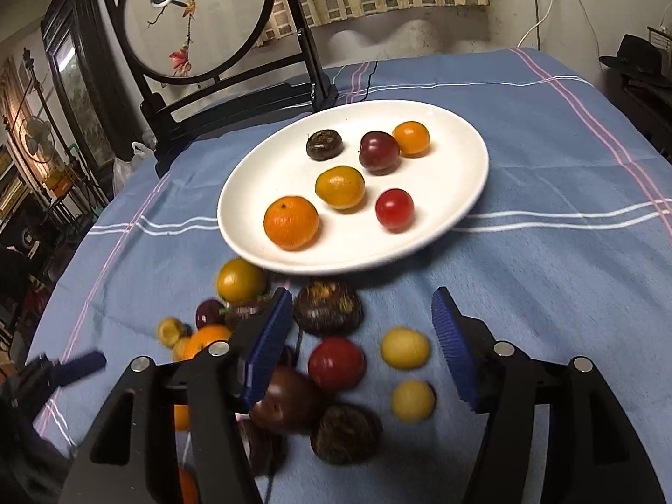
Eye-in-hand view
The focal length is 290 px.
Let's figure out how wide the dark red plum located at (378, 151) is.

The dark red plum located at (378, 151) is approximately 4 centimeters in width.

I'd like to know the width of the yellow-orange citrus located at (340, 187).

To fit around the yellow-orange citrus located at (340, 187), the fingers should spread 4 centimeters.

The round bird-painting screen located at (198, 5) or the yellow-orange citrus located at (340, 187), which one's closer?

The nearer to the camera, of the yellow-orange citrus located at (340, 187) and the round bird-painting screen located at (198, 5), is the yellow-orange citrus.

What's the range from the camera to the white plate located at (459, 164)?

The range from the camera to the white plate located at (459, 164) is 25 centimeters.

How far off is the dark brown fruit located at (325, 144) from whoever took this picture?

Looking through the camera, the dark brown fruit located at (325, 144) is about 31 centimeters away.

For this image, determine the depth of the dark red plum located at (378, 151).

The dark red plum located at (378, 151) appears at a camera distance of 26 centimeters.

is the dark brown fruit located at (325, 144) over 2 centimeters wide

Yes.

Compute the depth of the blue striped tablecloth located at (571, 276) in camera coordinates.

From the look of it, the blue striped tablecloth located at (571, 276) is 16 centimeters from the camera.

